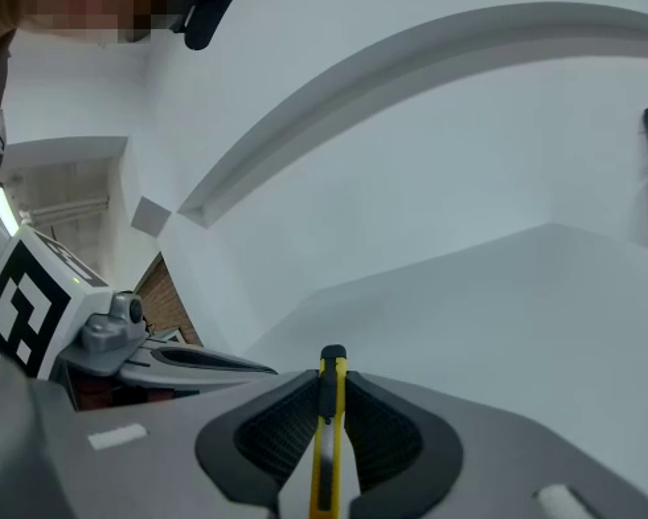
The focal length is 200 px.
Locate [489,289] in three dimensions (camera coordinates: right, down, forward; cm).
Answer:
(32.2, 5.4, 31.2)

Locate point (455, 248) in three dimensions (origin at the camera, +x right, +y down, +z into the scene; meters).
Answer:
(0.458, -0.045, 0.613)

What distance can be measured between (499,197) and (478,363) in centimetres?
61.0

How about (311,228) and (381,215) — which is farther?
(311,228)

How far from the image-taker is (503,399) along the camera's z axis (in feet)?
0.404

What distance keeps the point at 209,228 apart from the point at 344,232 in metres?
0.888

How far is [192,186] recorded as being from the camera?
0.925 meters

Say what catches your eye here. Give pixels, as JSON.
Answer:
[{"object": "slim yellow utility knife", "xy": [325, 475]}]

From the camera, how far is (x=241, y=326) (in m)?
1.174

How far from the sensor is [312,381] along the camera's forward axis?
9.5 cm

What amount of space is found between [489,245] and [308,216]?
2.258 feet

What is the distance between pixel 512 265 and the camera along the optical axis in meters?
0.343

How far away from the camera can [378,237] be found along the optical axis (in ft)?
2.397

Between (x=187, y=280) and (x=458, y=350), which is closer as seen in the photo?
(x=458, y=350)

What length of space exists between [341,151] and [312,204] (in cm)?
24.0

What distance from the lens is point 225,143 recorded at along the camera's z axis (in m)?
0.762

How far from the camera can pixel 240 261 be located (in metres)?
1.113
